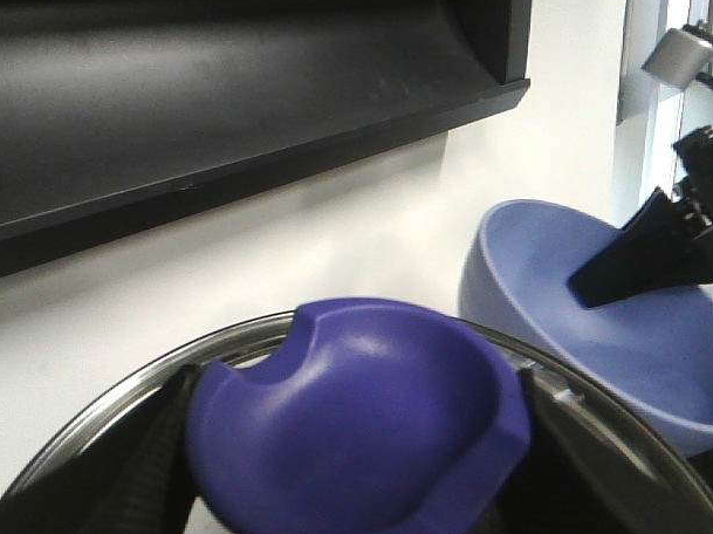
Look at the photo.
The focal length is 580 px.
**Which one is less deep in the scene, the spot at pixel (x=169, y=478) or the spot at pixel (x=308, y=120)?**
The spot at pixel (x=169, y=478)

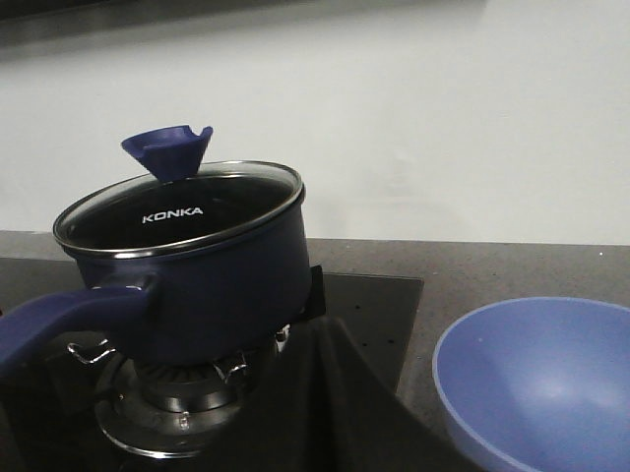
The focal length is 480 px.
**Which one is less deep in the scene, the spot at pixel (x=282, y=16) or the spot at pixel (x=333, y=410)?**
The spot at pixel (x=333, y=410)

